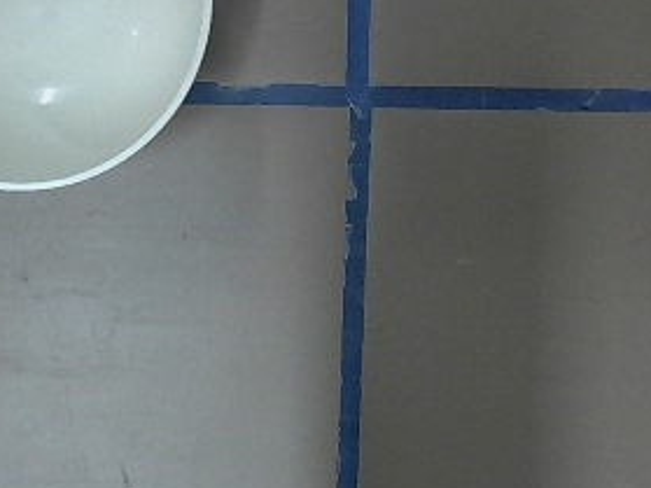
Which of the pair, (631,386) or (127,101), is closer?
(127,101)

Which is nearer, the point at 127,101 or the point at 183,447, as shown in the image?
the point at 127,101

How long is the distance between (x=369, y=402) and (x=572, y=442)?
9.9 cm

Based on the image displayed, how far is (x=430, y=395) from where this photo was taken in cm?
51.9

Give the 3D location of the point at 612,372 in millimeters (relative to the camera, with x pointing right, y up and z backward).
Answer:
(135, -61, -520)

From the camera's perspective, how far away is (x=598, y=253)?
511 millimetres

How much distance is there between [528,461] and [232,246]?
17.5 centimetres

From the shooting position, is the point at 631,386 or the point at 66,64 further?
the point at 631,386

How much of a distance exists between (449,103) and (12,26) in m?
0.20

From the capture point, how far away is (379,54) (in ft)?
1.62

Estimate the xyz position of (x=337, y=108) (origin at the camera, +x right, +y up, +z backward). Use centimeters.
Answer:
(0.5, 6.1, -49.7)

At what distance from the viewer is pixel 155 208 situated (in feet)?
1.65

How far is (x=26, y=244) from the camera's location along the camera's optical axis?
503mm

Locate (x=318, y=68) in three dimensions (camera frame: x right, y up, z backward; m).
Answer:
(-0.003, 0.079, -0.494)

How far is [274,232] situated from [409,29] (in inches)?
4.32

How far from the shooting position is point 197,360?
1.683 ft

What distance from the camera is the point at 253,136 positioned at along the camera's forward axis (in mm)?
498

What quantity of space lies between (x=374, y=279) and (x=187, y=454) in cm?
12.3

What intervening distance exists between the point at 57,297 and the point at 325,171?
139 millimetres

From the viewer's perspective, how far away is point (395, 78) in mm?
495

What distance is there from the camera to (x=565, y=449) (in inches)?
20.69
